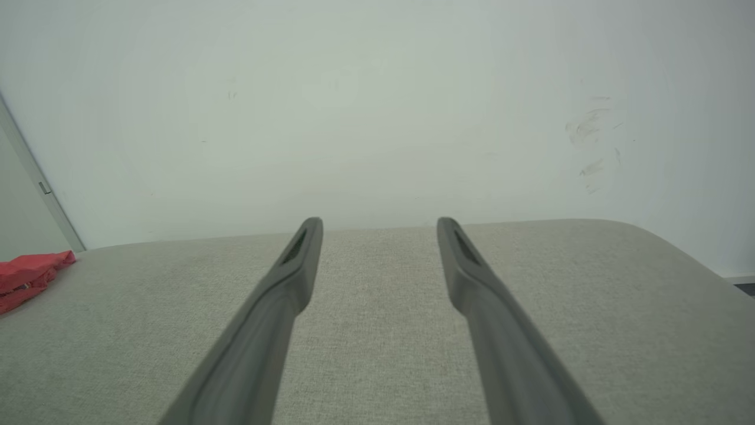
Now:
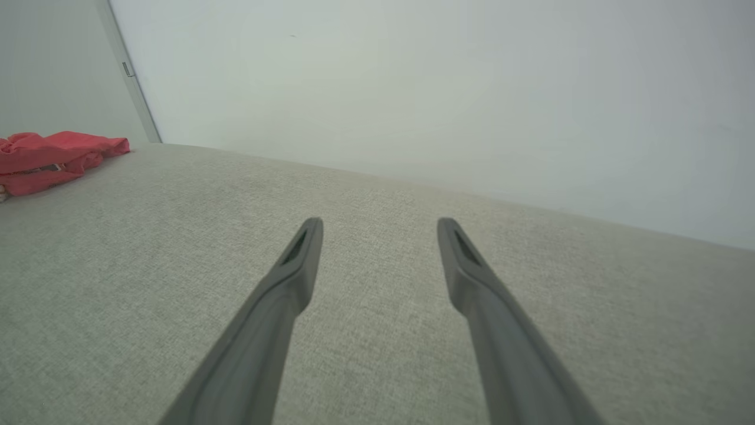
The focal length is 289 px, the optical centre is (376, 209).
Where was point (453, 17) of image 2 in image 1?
[318, 117]
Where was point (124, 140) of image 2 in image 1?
[69, 253]
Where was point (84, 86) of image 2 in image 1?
[2, 212]
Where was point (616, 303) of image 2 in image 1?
[413, 267]
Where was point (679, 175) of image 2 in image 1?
[481, 186]
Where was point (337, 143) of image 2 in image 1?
[256, 214]
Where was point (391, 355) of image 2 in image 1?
[299, 319]
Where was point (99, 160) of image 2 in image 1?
[54, 273]
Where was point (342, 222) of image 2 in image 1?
[266, 267]
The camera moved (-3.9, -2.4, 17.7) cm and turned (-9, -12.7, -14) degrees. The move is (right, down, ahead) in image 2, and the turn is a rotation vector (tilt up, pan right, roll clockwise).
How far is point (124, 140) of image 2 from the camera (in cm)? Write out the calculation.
Match in image 1: (69, 253)
Lens distortion: too large to triangulate
Estimated depth ≈ 45.5 cm
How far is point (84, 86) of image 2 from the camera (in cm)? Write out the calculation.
Match in image 1: (2, 212)
Lens distortion: too large to triangulate
Estimated depth ≈ 67.8 cm
